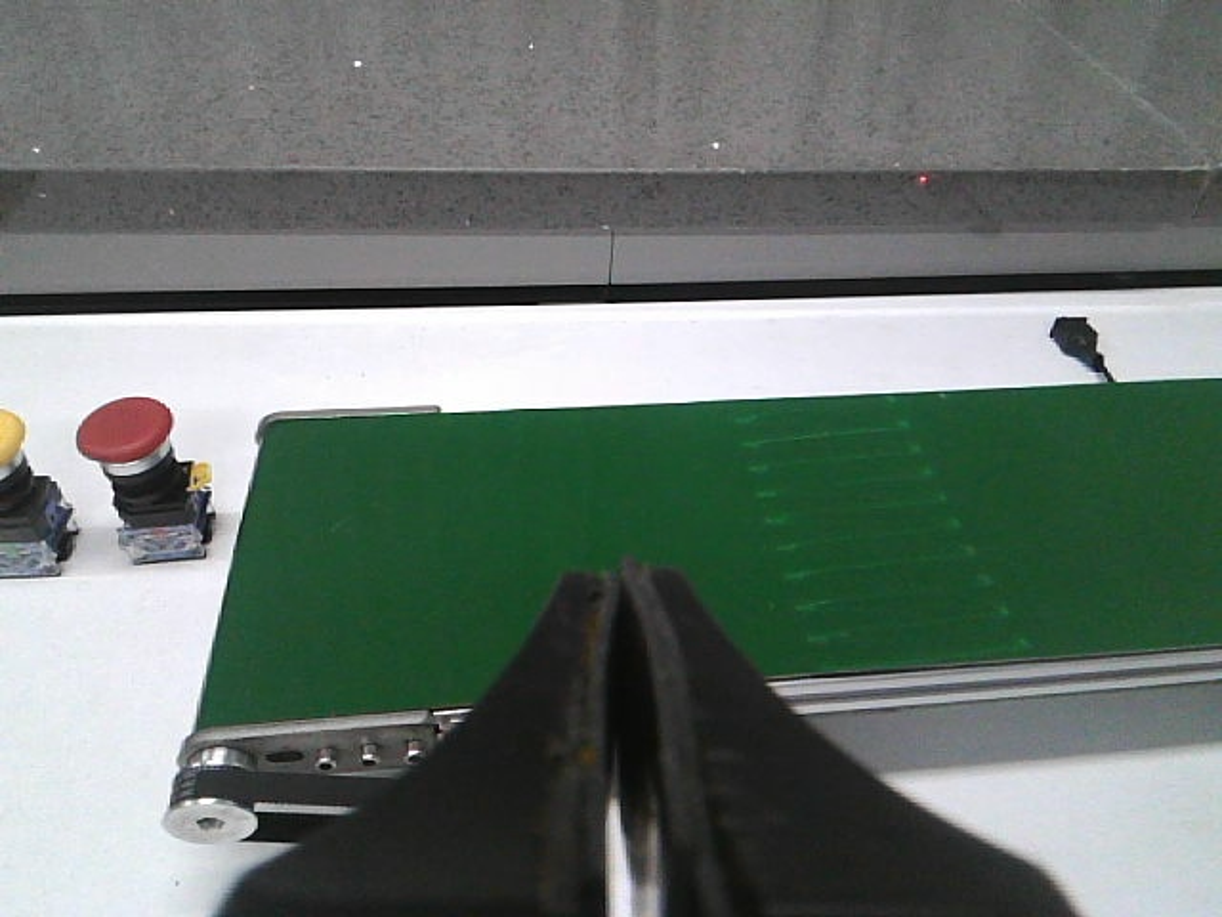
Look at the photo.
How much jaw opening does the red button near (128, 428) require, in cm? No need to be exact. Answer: 4 cm
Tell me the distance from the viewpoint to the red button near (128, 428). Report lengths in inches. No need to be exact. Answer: 16 in
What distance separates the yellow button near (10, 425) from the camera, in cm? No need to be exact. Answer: 40 cm
